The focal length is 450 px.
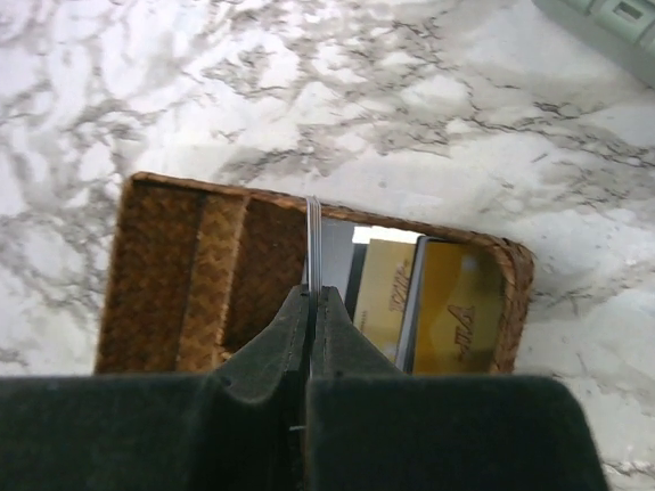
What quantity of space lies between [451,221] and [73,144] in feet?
1.335

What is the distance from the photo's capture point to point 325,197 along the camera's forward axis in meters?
0.322

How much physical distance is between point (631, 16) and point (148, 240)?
0.311 metres

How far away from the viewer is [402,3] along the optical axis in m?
0.296

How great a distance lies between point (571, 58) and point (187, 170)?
0.299 meters

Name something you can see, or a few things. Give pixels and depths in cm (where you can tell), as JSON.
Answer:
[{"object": "box", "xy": [607, 7], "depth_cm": 14.2}, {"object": "whitish card", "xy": [311, 235]}, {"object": "tray", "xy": [174, 280], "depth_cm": 36.6}, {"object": "yellowish cards", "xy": [385, 297], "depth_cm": 27.6}]

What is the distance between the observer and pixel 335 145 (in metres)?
0.318

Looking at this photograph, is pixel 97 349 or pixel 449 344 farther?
pixel 97 349

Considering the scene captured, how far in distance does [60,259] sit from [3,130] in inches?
7.85

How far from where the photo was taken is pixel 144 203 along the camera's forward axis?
1.061 feet

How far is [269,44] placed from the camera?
1.148 ft

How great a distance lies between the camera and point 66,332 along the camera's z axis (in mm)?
467

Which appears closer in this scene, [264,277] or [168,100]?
[264,277]

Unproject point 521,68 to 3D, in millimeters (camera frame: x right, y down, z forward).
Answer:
(115, -105, 259)

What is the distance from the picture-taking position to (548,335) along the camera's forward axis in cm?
24.9

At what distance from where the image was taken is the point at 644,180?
22.8cm

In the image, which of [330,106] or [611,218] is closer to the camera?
[611,218]

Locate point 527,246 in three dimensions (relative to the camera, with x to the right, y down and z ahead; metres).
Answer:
(0.116, 0.001, 0.255)
